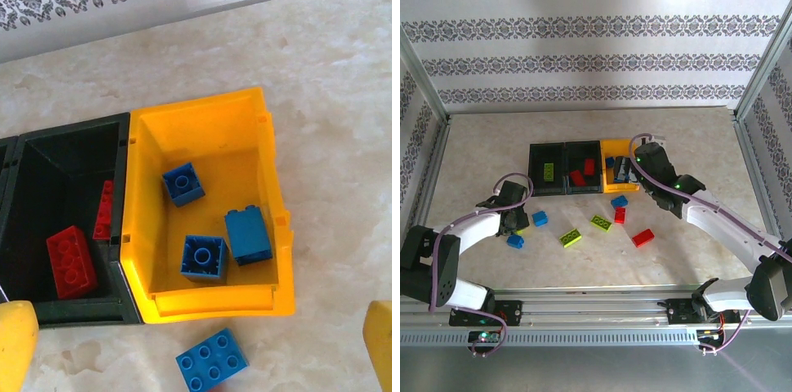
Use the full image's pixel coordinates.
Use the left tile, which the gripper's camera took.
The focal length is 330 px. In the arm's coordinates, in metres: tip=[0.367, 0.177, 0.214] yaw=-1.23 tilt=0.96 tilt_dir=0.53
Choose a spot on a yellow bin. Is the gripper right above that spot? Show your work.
Yellow bin: pixel (216, 303)
Going straight down, the gripper lands at: (266, 348)
Gap right in the picture ≈ -0.032 m
Gap up in the picture ≈ 0.030 m
Picture right, in the arm's axes = (cos(yaw), sin(yaw)) = (cos(-1.23), sin(-1.23)) = (0.334, -0.942)
Picture up, in the arm's axes = (-sin(yaw), cos(yaw)) = (0.942, 0.334)
Move = gap right · picture right + gap up · picture up = -0.032 · (0.334, -0.942) + 0.030 · (0.942, 0.334) = (0.018, 0.040) m
Target = tip + move = (0.367, 0.177) + (0.018, 0.040) = (0.385, 0.217) m
Length of the move = √(0.018² + 0.040²) = 0.044 m
Lined up (within 0.02 m)? 0.044 ≥ 0.02, so no
